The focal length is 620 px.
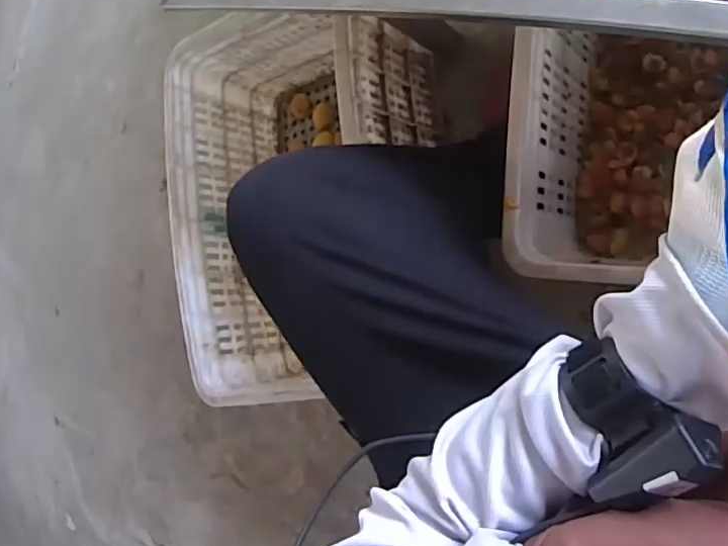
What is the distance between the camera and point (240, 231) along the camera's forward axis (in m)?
0.482

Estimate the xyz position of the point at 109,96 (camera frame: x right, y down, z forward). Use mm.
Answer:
(-675, -382, 1436)

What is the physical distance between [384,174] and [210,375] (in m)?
0.493

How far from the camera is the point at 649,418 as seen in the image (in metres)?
0.271

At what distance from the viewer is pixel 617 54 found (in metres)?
0.761

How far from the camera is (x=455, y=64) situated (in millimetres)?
907

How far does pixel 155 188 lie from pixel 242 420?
0.515 meters

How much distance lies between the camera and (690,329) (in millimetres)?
249

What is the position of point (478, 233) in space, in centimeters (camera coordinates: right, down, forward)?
(11.1, -3.8, 59.0)

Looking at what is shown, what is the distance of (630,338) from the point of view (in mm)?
271

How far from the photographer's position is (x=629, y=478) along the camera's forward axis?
27.5 cm

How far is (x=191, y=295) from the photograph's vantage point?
876mm

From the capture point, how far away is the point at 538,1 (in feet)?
1.339

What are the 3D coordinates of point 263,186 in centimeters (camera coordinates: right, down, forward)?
(-7.9, -6.2, 47.2)
